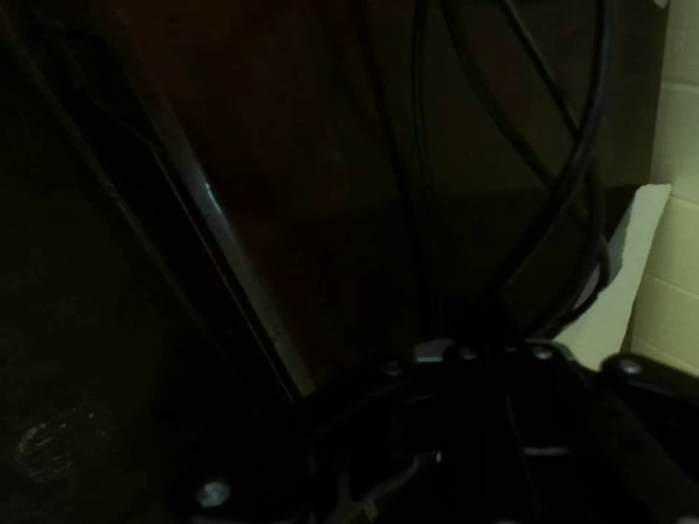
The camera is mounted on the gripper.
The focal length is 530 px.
Along the camera's viewing axis, the spot at pixel (695,32) is 11.1 in out.
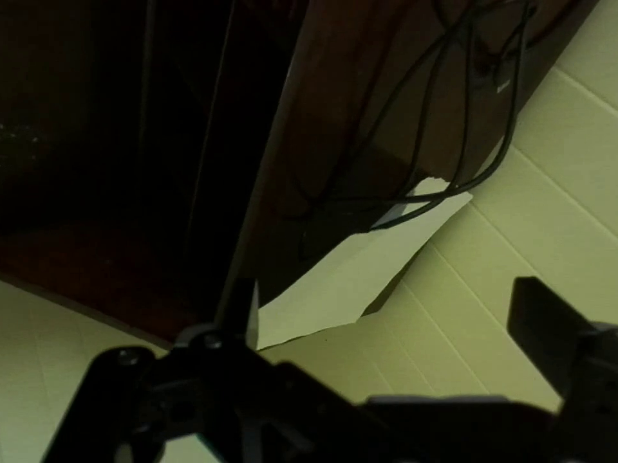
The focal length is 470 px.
Along the camera's viewing axis, the pale sheet at (347,276) is 21.5 in out.
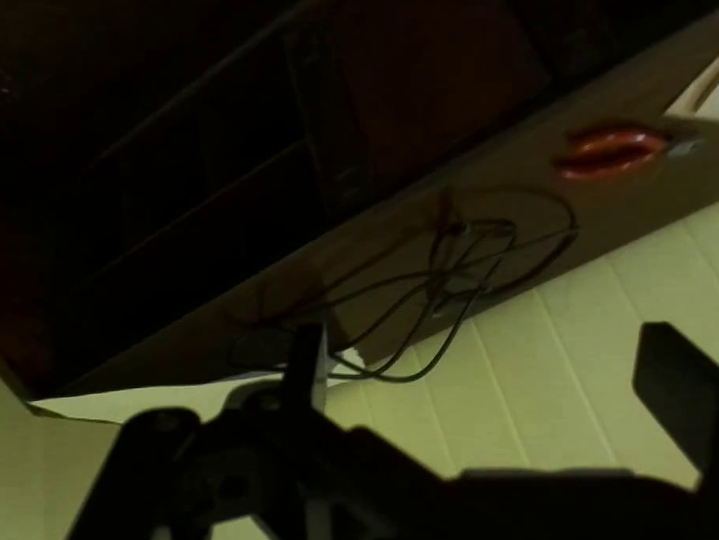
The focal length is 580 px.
Along the camera's viewing axis, the spot at pixel (517,206) is 18.8 in out.
